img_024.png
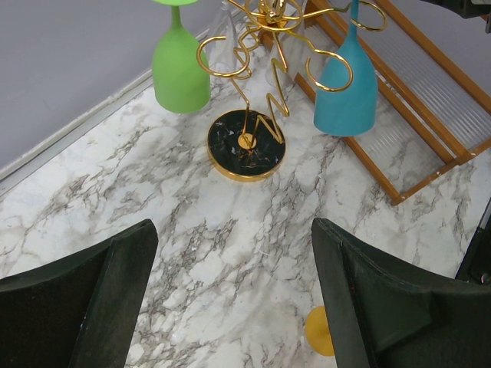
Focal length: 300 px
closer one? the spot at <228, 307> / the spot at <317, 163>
the spot at <228, 307>
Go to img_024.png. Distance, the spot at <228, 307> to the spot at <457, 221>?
approx. 48.4 cm
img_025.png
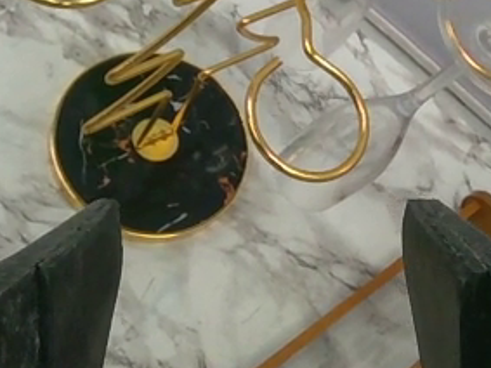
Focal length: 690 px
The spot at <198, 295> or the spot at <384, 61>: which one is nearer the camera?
the spot at <198, 295>
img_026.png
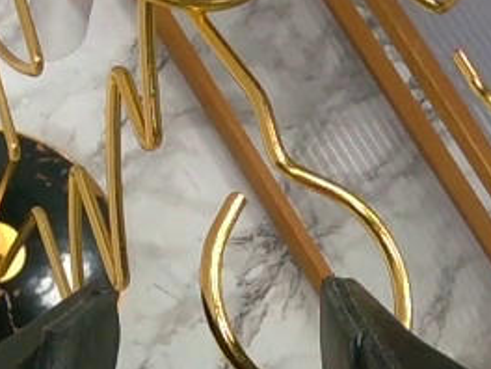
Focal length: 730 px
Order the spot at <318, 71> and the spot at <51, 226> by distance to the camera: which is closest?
the spot at <51, 226>
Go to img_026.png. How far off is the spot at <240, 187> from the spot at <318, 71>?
approx. 14.0 cm
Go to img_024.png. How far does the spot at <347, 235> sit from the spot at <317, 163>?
approx. 50.6 cm
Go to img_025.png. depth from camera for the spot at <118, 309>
approx. 50.9 cm
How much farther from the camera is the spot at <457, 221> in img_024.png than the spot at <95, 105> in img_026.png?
10.5 cm
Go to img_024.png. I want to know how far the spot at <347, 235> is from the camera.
approx. 11.8 cm
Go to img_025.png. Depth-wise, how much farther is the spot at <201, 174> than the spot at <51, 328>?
approx. 43.5 cm
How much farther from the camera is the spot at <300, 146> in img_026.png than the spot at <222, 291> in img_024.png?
7.4 cm
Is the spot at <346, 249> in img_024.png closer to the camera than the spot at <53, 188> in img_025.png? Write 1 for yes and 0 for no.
1
